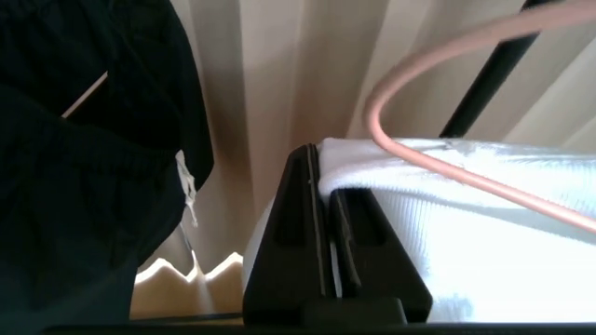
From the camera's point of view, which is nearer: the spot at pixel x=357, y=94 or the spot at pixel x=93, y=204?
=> the spot at pixel x=93, y=204
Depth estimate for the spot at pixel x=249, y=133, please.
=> approx. 23.5 inches
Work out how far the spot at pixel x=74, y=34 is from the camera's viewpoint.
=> approx. 11.5 inches
